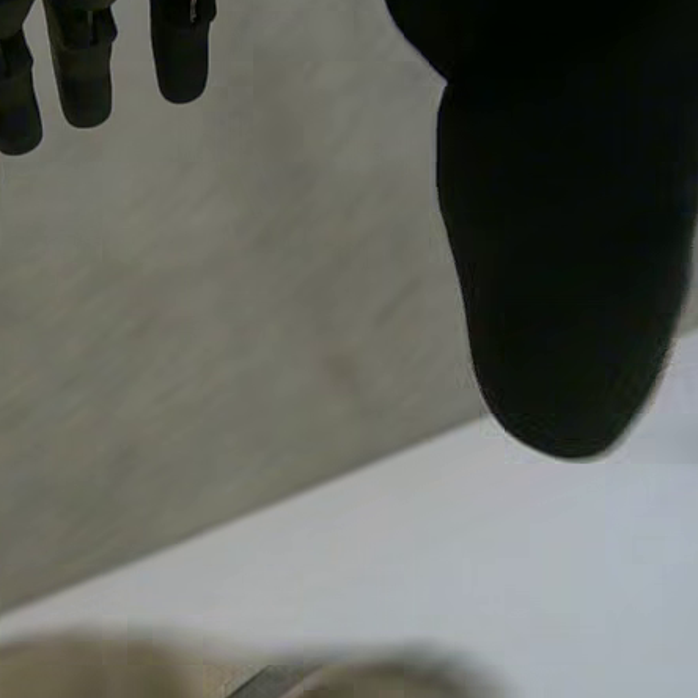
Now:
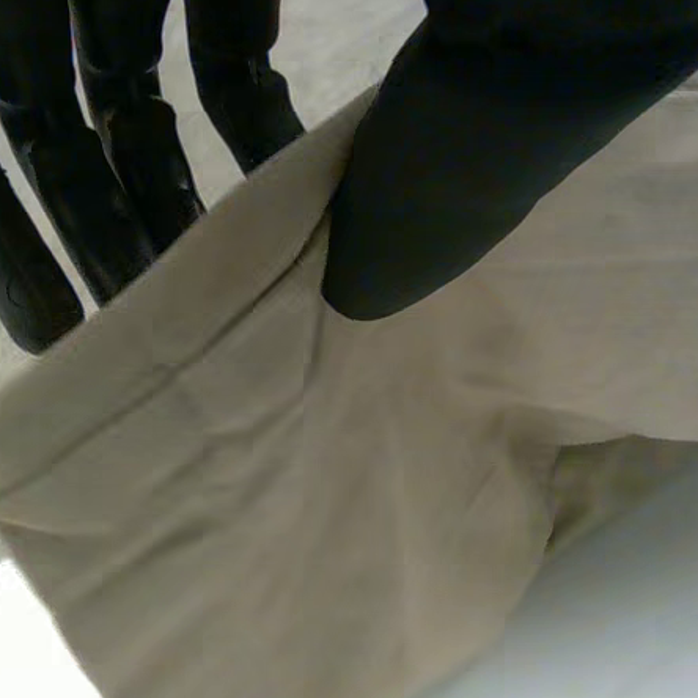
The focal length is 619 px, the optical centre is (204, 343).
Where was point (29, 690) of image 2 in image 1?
out of view
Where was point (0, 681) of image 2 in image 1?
out of view
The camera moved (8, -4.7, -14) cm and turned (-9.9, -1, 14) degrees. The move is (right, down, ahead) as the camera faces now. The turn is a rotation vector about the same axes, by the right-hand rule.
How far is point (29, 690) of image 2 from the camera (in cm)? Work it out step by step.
Same point in image 1: out of view, so can't triangulate
Estimated depth ≈ 49.0 cm
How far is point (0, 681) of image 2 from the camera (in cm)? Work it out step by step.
Same point in image 1: out of view, so can't triangulate
Estimated depth ≈ 51.8 cm
